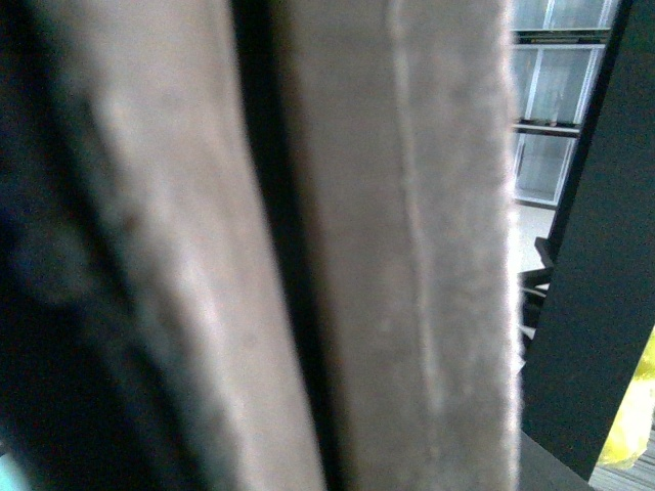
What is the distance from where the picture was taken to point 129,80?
52mm

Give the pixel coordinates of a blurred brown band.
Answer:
(399, 257)

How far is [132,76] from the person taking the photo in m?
0.052
